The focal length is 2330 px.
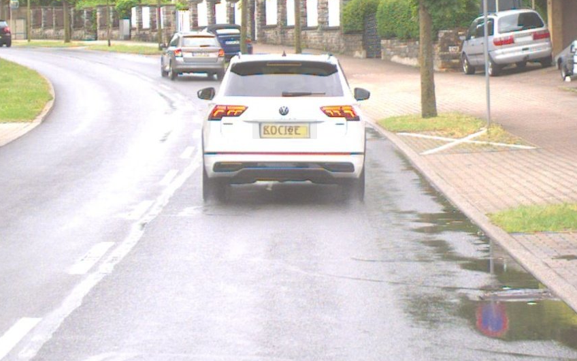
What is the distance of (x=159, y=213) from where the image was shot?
24.4 meters

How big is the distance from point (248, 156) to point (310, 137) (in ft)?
2.26

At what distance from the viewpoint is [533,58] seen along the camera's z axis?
2538 inches

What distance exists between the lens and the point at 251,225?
22.6 meters

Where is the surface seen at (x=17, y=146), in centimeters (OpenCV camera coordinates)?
(-439, -55, 3784)

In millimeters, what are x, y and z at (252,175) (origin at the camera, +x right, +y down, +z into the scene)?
(-392, -53, 24892)

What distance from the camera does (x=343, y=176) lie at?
24.8 m

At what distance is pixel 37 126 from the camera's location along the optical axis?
44987 millimetres

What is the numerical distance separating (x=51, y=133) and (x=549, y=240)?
931 inches

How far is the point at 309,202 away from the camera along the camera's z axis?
26010 millimetres

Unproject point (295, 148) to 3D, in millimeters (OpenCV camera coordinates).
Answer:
(79, -331, 24745)

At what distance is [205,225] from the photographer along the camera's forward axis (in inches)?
888

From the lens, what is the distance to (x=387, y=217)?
78.0 ft

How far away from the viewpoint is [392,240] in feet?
68.6
